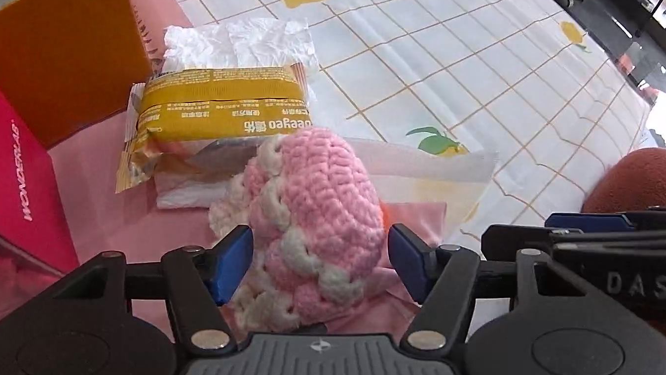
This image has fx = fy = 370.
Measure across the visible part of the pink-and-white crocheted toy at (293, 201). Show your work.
Real span ~ 7.6 cm
Edges: (282, 135), (316, 323)
Apparent span = sqrt((316 - 282)**2 + (323 - 135)**2) = 191 px
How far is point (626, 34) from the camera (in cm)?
143.7
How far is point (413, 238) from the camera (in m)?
0.120
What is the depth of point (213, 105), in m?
0.186
